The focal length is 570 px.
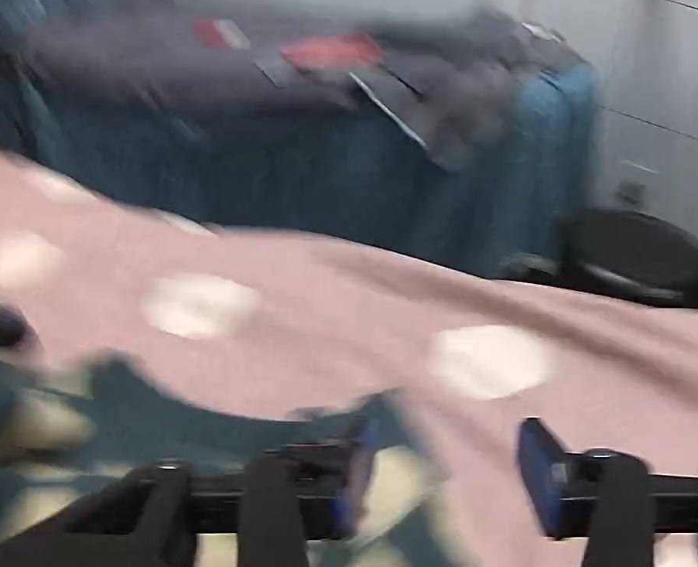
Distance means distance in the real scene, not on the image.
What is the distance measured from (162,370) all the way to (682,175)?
1210 millimetres

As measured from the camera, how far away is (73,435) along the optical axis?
272 millimetres

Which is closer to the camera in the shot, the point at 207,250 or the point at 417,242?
the point at 207,250

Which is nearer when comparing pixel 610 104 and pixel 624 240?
pixel 624 240

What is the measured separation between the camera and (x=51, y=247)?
0.485 metres

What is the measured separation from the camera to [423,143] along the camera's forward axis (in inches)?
30.99

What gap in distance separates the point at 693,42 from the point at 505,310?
3.350 feet

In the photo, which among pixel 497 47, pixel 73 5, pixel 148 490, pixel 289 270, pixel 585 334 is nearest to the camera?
pixel 148 490

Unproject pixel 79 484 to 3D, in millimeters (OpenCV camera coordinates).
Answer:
(-135, 95, 247)

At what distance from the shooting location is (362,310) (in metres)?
0.389

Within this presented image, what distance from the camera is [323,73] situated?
0.815m

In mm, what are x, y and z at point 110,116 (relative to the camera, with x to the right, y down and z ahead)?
(-547, -367, 1180)

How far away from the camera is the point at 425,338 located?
0.358 metres

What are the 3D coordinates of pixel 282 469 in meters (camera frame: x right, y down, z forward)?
(-0.012, 0.030, 0.091)

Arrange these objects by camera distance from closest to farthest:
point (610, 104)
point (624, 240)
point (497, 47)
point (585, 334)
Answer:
1. point (585, 334)
2. point (497, 47)
3. point (624, 240)
4. point (610, 104)

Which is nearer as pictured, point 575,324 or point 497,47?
point 575,324

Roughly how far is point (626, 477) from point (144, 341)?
0.344m

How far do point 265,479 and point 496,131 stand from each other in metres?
0.784

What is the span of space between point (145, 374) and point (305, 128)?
598 mm

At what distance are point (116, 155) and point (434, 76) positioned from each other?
0.776m

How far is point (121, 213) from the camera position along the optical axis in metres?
0.544

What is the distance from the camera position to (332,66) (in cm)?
81.8

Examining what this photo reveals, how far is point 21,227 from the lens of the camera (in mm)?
521
